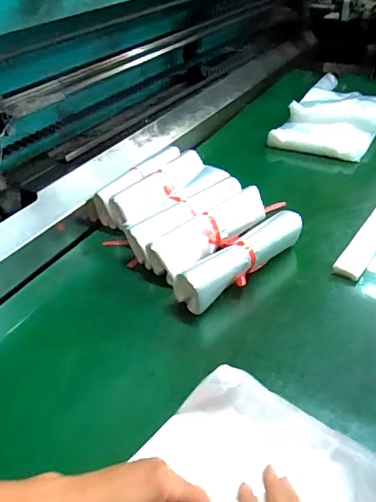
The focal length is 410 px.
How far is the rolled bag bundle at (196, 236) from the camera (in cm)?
60.6
